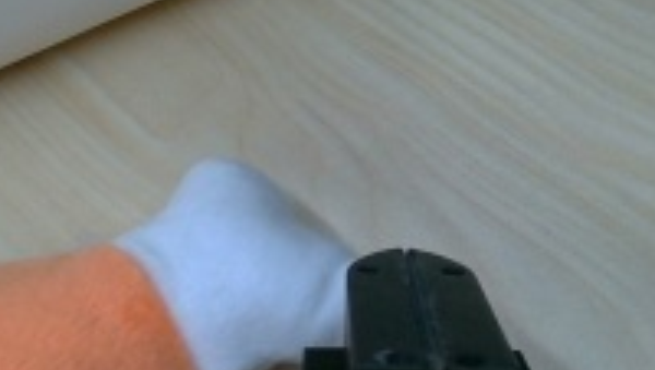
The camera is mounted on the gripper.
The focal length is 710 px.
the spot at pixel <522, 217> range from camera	0.153 m
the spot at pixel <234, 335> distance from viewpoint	0.108 m
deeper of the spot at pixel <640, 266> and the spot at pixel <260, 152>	the spot at pixel <260, 152>
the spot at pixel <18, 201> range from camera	0.165 m
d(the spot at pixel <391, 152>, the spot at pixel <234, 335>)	0.071 m
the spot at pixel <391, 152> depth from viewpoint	0.166 m
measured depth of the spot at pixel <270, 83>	0.180 m
